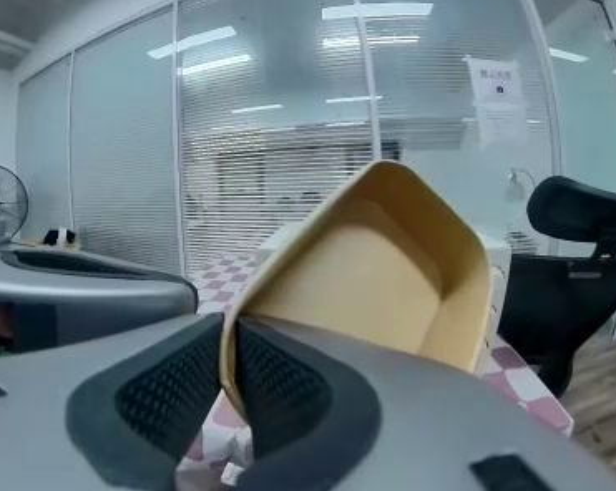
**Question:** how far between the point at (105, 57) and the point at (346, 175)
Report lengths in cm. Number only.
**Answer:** 185.3

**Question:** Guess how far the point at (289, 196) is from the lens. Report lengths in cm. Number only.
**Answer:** 123.2

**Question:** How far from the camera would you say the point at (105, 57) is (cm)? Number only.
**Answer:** 104.8

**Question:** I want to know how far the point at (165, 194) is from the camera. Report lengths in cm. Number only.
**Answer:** 127.4

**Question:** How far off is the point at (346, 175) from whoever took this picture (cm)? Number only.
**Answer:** 118.6

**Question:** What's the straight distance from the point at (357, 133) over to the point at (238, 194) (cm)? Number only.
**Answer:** 67.4

